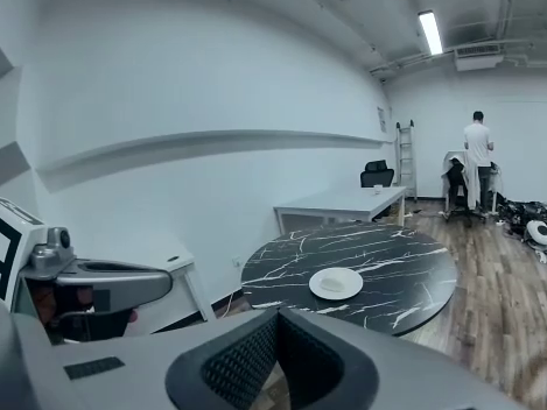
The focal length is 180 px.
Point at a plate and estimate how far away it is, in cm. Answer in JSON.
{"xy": [335, 283], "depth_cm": 47.9}
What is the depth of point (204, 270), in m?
1.364
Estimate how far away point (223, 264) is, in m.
1.460
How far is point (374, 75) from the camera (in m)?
2.981
